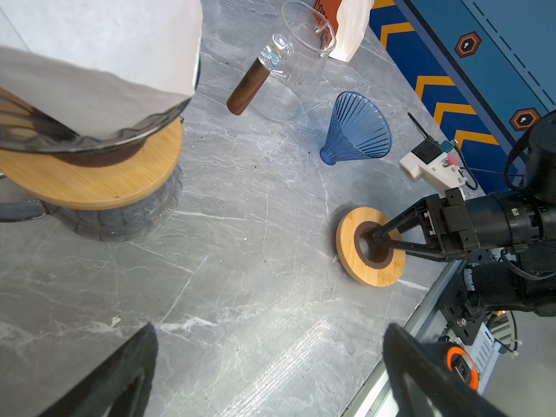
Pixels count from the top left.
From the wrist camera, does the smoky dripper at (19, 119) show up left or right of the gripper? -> Left.
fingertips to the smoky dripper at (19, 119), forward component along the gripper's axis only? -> 2.8 cm.
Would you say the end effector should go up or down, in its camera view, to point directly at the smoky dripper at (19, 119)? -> Up.
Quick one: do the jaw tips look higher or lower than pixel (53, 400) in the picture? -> Higher.
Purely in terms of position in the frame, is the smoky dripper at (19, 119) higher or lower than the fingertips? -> Higher.
